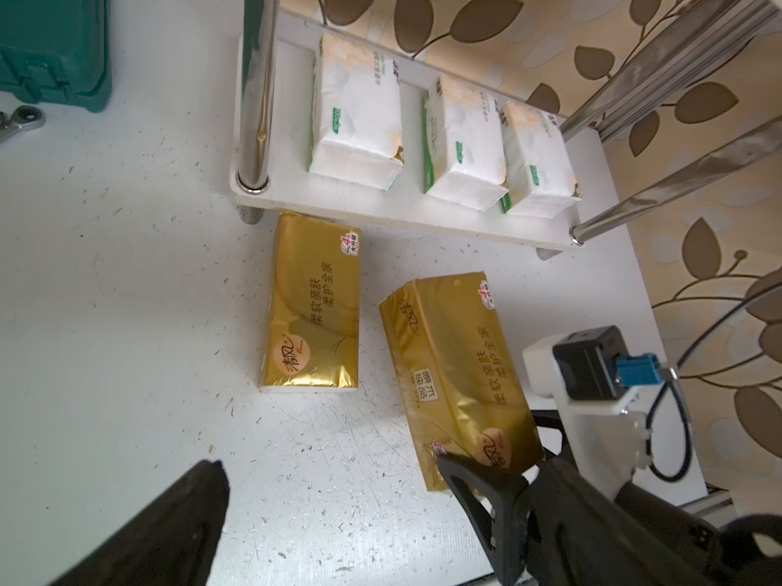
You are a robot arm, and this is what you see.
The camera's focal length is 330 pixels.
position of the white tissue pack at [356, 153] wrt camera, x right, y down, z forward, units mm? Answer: (-25, -125, 315)
